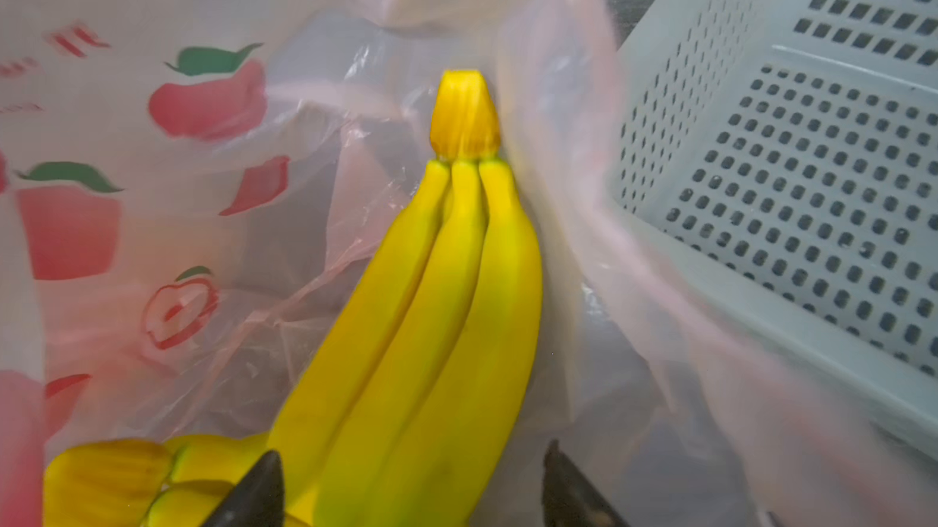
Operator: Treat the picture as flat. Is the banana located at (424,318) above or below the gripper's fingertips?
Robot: above
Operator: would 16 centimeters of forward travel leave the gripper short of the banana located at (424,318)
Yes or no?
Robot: no
